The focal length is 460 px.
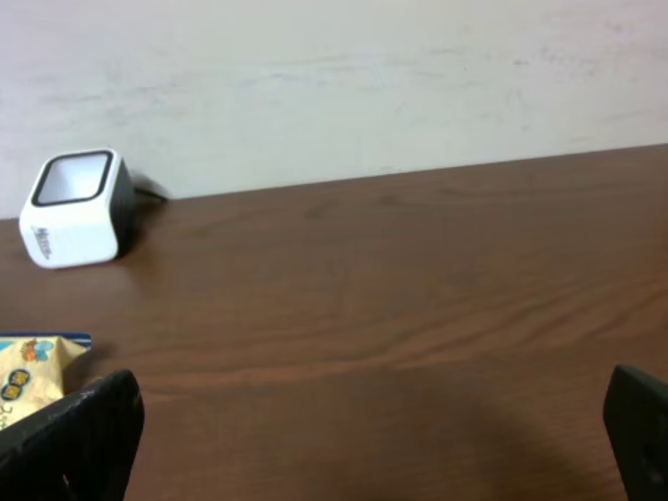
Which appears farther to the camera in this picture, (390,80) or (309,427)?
(390,80)

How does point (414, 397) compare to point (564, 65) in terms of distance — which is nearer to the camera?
point (414, 397)

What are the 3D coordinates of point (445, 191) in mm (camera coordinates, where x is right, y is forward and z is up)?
(135, 542, 71)

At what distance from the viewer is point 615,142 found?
586 mm

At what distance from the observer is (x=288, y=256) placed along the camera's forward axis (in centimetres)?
46.1

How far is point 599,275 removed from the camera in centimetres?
37.5

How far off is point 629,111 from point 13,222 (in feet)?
2.64

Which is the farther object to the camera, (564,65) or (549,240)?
(564,65)

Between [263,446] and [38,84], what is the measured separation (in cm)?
48.9

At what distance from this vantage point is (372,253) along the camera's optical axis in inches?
17.55

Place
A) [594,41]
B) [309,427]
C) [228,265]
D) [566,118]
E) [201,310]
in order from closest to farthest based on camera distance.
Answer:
[309,427]
[201,310]
[228,265]
[594,41]
[566,118]

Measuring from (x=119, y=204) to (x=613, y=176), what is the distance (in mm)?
573

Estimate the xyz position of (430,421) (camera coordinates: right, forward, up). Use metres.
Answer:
(0.060, 0.278, -0.106)

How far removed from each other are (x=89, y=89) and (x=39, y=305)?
0.25 metres

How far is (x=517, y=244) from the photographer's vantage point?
42.9 centimetres

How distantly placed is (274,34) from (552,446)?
0.48m

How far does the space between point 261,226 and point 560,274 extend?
313mm

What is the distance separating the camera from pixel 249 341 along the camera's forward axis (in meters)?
0.36

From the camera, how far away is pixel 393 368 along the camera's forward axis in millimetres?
319

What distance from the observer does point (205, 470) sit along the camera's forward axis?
271mm

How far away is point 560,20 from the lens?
1.666 ft

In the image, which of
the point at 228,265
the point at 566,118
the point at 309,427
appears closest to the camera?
the point at 309,427

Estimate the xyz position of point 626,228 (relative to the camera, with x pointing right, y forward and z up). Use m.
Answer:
(0.293, 0.433, 0.022)
